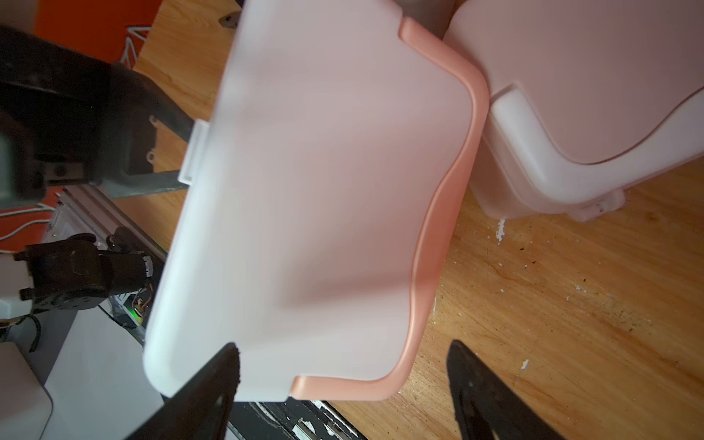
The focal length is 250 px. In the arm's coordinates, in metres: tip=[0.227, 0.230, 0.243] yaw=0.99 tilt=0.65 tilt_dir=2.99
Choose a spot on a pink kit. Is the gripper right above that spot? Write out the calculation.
Pink kit: pixel (571, 76)
Spot straight below the gripper: (401, 280)
Error right in the picture ≈ 0.117 m
Error up in the picture ≈ 0.135 m
Picture right, in the arm's axes = (cos(yaw), sin(yaw)) = (cos(0.99), sin(0.99)) = (0.549, 0.836)
Picture up, in the arm's axes = (-sin(yaw), cos(yaw)) = (-0.836, 0.549)
Move = error right × picture right + error up × picture up = 0.117 × (0.549, 0.836) + 0.135 × (-0.836, 0.549) = (-0.049, 0.172) m
New position = tip + move = (0.227, 0.230) + (-0.049, 0.172) = (0.178, 0.402) m
Length of the move = √((-0.049)² + 0.172²) = 0.179 m
Lined up (within 0.02 m)? 0.179 ≥ 0.02, so no
